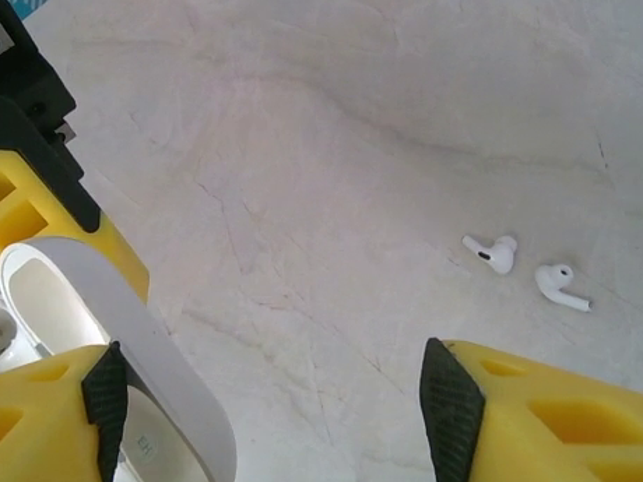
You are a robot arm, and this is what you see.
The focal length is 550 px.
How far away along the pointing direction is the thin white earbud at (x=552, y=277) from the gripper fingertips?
About 18.4 cm, forward only.
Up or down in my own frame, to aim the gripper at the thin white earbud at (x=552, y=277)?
To aim directly at the thin white earbud at (x=552, y=277), the end effector must shift, in its own frame, down.
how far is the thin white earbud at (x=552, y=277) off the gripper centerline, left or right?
For the thin white earbud at (x=552, y=277): 16.2 cm to the right.
